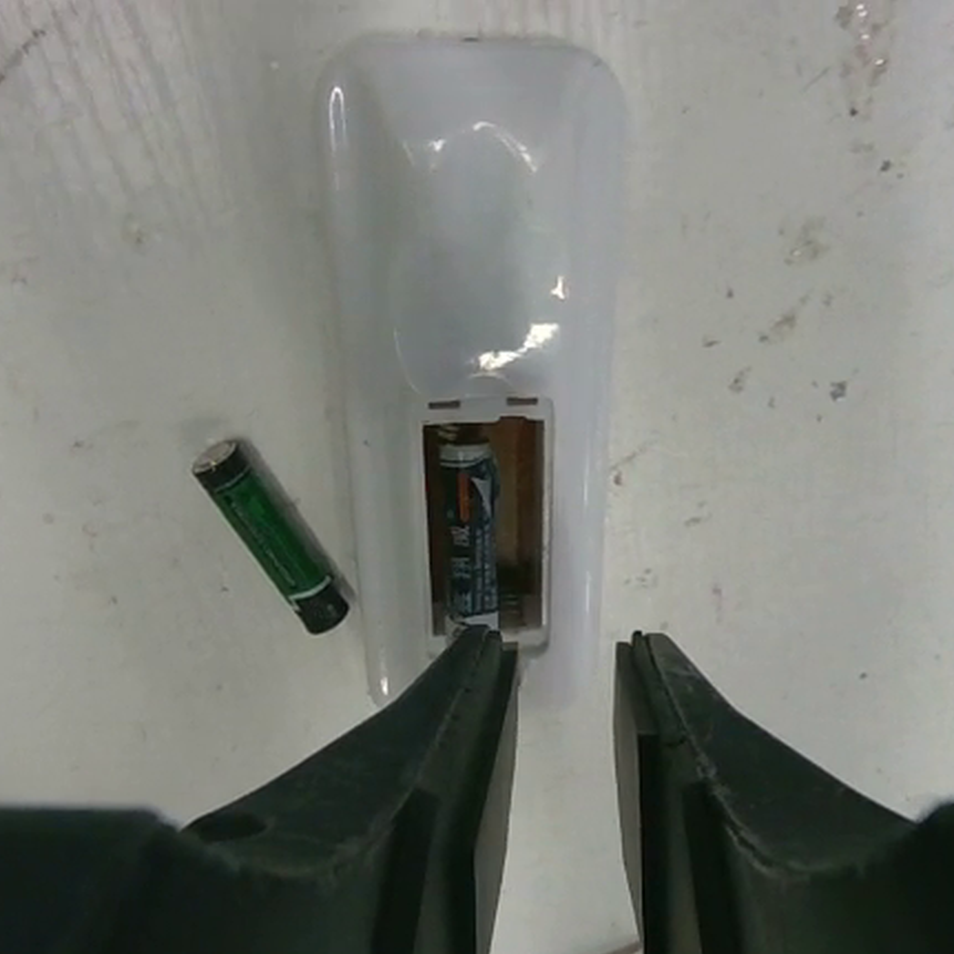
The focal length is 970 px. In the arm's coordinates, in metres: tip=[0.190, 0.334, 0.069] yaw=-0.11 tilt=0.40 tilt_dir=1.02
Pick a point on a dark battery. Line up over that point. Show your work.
Dark battery: pixel (468, 461)
Spot straight below the gripper: (529, 527)
Offset right in the image ≈ -0.011 m
Offset up in the image ≈ 0.014 m
Image right, in the arm's axes = (cos(yaw), sin(yaw)) = (cos(-0.11), sin(-0.11)) = (0.994, -0.110)
Image up, in the arm's axes = (-sin(yaw), cos(yaw)) = (0.110, 0.994)
Move = offset right * image right + offset up * image up = -0.011 * (0.994, -0.110) + 0.014 * (0.110, 0.994) = (-0.009, 0.015) m
Target = tip + move = (0.190, 0.334) + (-0.009, 0.015) = (0.181, 0.349) m
Distance to move = sqrt((-0.009)^2 + 0.015^2) = 0.017 m
Lined up before moving (within 0.02 m)? 0.017 < 0.02, so yes
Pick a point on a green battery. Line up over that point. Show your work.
Green battery: pixel (233, 483)
Spot straight below the gripper: (529, 527)
Offset right in the image ≈ -0.054 m
Offset up in the image ≈ 0.007 m
Image right, in the arm's axes = (cos(yaw), sin(yaw)) = (cos(-0.11), sin(-0.11)) = (0.994, -0.110)
Image up, in the arm's axes = (-sin(yaw), cos(yaw)) = (0.110, 0.994)
Move = offset right * image right + offset up * image up = -0.054 * (0.994, -0.110) + 0.007 * (0.110, 0.994) = (-0.053, 0.013) m
Target = tip + move = (0.190, 0.334) + (-0.053, 0.013) = (0.137, 0.347) m
Distance to move = sqrt((-0.053)^2 + 0.013^2) = 0.055 m
Lined up before moving (within 0.02 m)? 0.055 >= 0.02, so no
